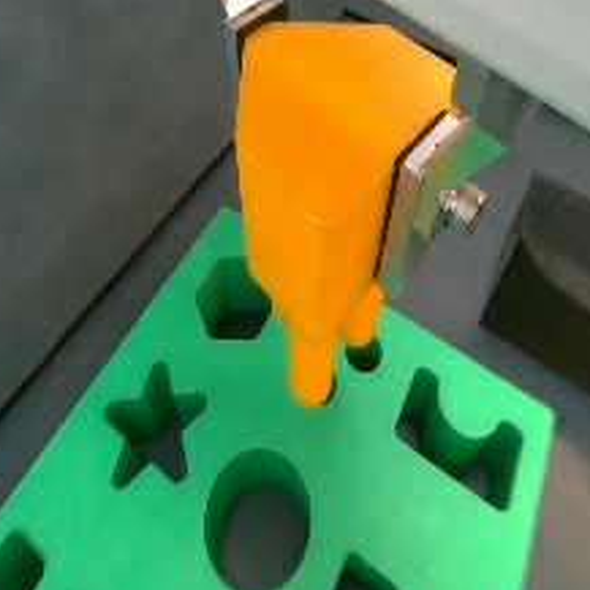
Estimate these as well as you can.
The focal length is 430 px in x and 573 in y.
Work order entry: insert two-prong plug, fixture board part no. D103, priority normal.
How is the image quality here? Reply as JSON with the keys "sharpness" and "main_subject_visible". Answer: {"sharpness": "slightly soft", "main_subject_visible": true}
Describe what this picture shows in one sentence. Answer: Your gripper is holding an orange piece with two rounded prongs over a green board that has holes of various shapes cut into it, including a star and an oval.
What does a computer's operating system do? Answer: It manages the computer's hardware and lets other programs run on it.
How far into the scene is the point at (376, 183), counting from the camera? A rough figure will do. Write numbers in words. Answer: one hundred five millimetres
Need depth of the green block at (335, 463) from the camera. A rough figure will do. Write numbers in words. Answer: two hundred twenty-four millimetres
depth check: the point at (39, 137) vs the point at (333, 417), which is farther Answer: the point at (39, 137)
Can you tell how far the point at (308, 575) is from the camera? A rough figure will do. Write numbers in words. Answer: two hundred one millimetres
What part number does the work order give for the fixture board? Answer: D103
